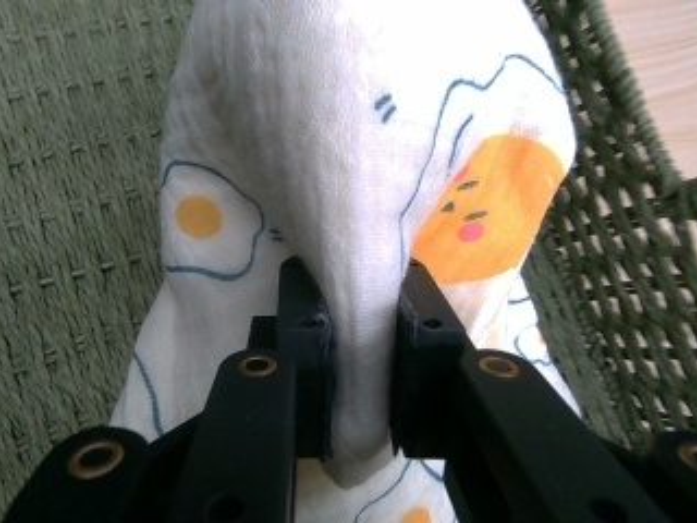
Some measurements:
Operator: Work out how far point (290, 99) is from the camera's viewpoint. [centimeters] A rough figure will do. Number only.
Robot: 8
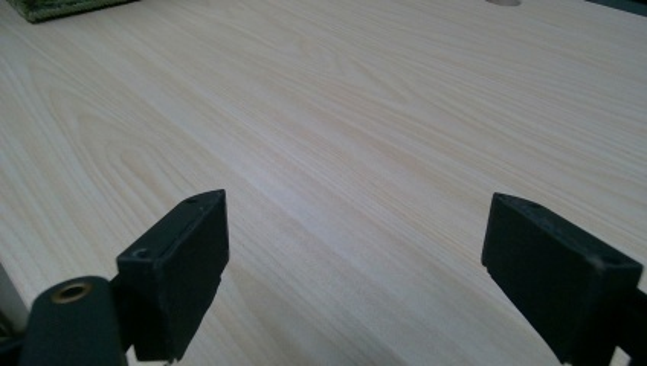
Operator: Work out how far point (29, 159) is from the camera's viewpoint. [centimeters] A rough figure will do. Number only.
Robot: 19
